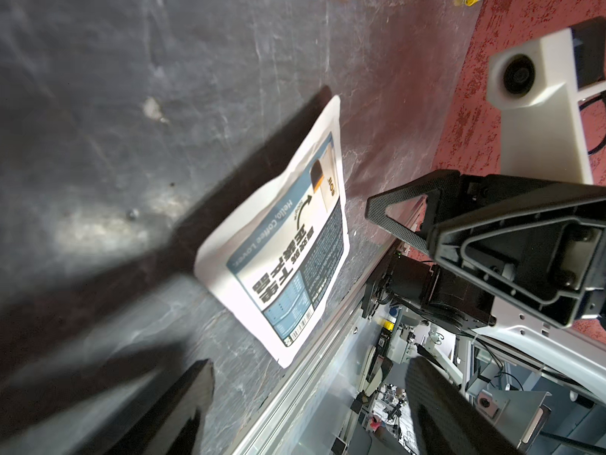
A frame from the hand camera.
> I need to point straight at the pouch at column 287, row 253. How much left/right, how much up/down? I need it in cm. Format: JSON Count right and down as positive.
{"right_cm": -1.1, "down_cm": -2.4}
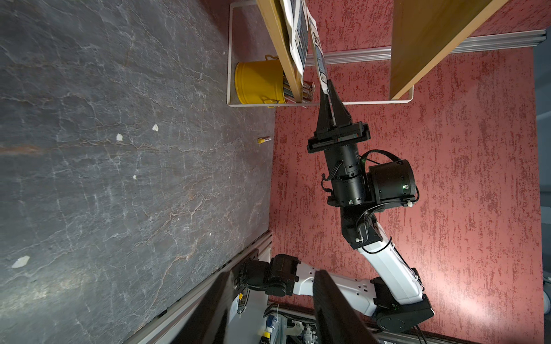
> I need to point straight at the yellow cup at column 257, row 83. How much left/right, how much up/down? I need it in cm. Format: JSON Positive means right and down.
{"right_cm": -3.7, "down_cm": -5.4}
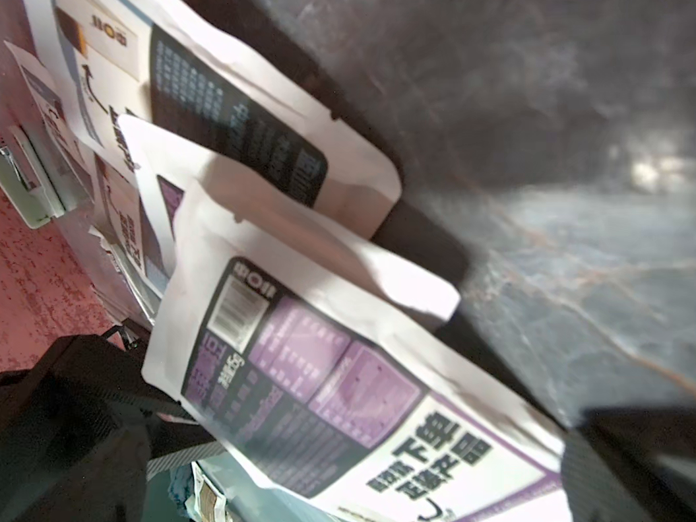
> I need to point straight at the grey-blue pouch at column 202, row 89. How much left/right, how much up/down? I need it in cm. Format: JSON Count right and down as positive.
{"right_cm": -3.8, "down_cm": -6.1}
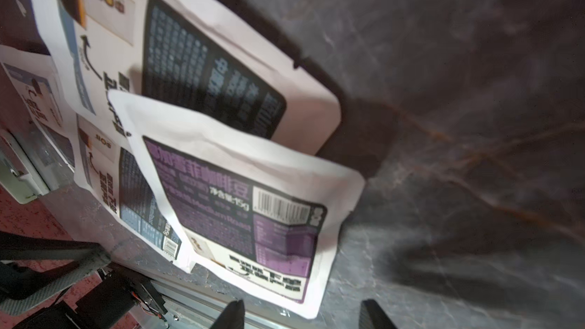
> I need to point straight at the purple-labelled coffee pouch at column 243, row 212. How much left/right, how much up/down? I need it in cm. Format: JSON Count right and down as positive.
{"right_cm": -2.3, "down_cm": -3.5}
